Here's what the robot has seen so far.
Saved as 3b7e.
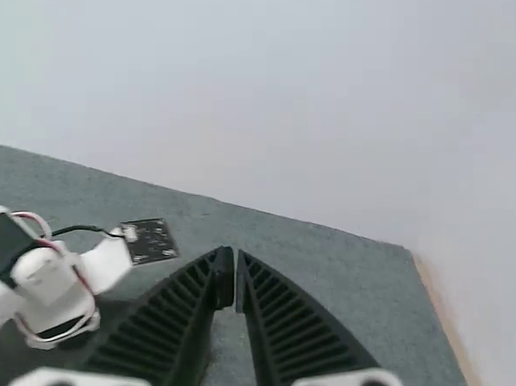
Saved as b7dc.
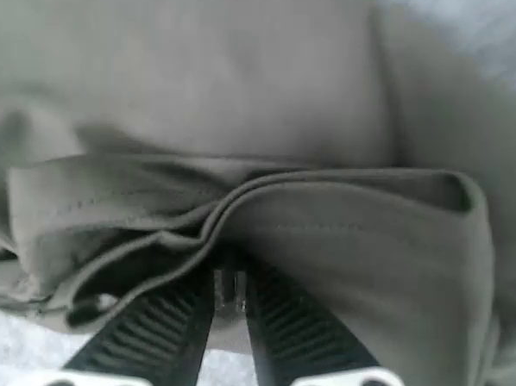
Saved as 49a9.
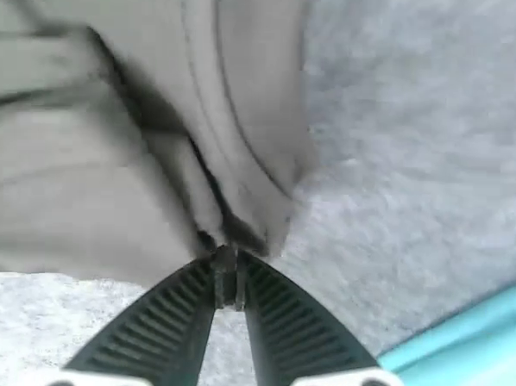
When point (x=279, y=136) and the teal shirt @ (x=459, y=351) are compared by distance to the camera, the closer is point (x=279, y=136).
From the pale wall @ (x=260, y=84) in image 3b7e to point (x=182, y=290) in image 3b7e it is 43.5 cm.
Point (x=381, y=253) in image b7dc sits 12.2 cm from the camera.
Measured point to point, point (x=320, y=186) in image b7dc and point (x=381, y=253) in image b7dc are 3.1 cm apart.
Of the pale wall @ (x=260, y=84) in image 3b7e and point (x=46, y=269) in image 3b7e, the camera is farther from the pale wall @ (x=260, y=84) in image 3b7e.
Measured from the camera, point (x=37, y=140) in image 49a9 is 12.9 cm away.
